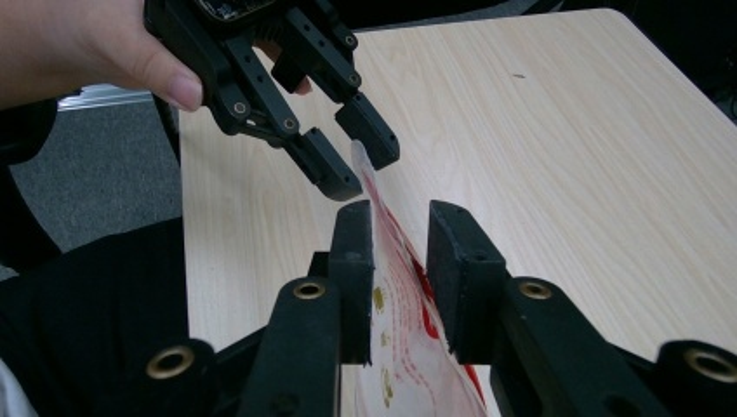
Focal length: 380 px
Let me know the depth of point (179, 261). In cm, please. -> approx. 36.5 cm
For this image, determine the depth of point (539, 155). In cm, please. -> approx. 37.9 cm
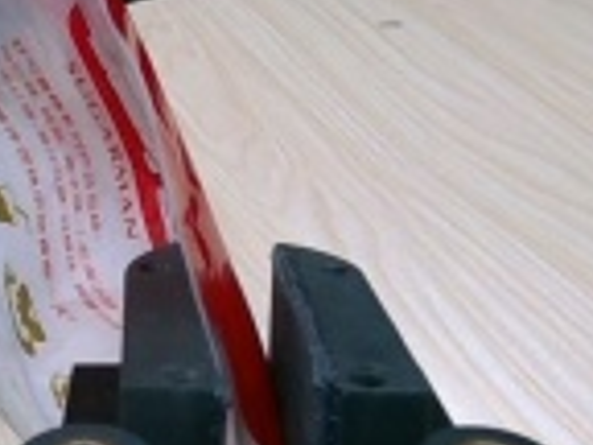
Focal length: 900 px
Let me know the depth of point (347, 76). In cm, please. -> approx. 51.8 cm
For this image, determine the depth of point (63, 47). In cm, please. -> approx. 14.1 cm
